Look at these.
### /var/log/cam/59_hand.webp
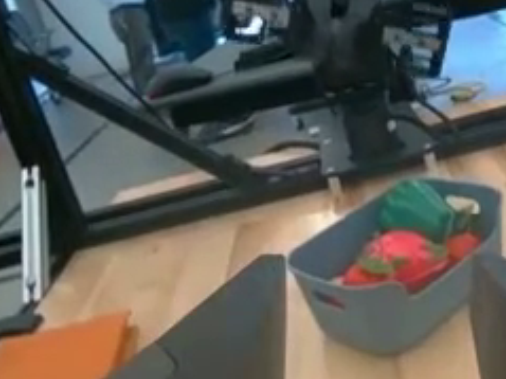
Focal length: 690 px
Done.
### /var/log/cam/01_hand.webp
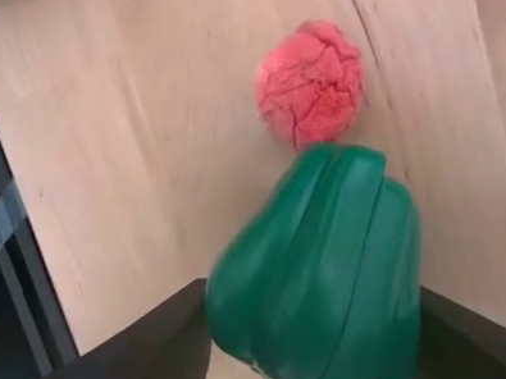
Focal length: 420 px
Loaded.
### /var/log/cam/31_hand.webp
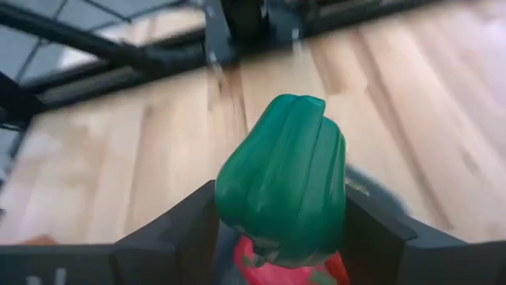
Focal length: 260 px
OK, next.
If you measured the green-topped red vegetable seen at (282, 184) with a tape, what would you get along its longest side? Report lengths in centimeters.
5.7
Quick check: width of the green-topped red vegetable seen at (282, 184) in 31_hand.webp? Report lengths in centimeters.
4.0
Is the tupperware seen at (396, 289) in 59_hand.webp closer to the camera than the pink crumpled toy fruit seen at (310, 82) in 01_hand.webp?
No
